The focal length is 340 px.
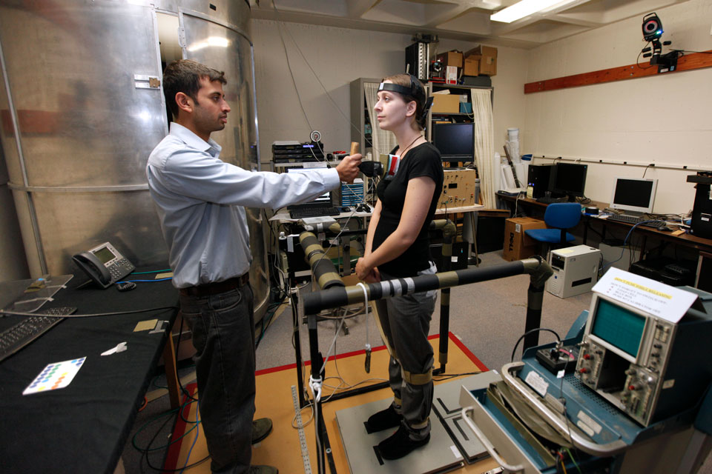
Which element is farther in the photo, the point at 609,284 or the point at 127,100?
the point at 127,100

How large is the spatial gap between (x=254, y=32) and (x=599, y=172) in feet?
15.0

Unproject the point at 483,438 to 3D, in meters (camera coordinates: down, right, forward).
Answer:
(0.60, 0.38, 1.02)

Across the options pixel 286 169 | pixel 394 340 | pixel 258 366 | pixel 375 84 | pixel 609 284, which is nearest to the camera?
pixel 609 284

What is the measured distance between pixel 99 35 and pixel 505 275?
2426mm

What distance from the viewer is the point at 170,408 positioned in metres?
2.12

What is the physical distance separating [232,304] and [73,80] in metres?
1.66

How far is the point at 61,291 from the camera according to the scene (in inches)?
69.4

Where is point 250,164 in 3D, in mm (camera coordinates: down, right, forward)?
(-599, -875, 2850)

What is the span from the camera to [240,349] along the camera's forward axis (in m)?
1.42

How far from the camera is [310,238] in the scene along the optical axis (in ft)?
5.26

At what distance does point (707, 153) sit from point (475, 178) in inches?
85.9

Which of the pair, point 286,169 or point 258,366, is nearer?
point 258,366

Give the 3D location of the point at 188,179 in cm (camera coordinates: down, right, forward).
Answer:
(-20, -58, 120)

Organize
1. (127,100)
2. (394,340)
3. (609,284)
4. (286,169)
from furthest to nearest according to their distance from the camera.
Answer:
(286,169) > (127,100) > (394,340) > (609,284)

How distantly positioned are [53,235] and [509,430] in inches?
104

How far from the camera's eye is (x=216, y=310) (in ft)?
4.45

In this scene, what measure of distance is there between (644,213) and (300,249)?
3671 mm

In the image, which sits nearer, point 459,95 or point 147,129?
point 147,129

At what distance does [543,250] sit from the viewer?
4.40 metres

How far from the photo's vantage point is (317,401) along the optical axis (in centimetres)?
94

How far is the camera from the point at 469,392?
3.62 feet

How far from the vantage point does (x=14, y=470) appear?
768 millimetres
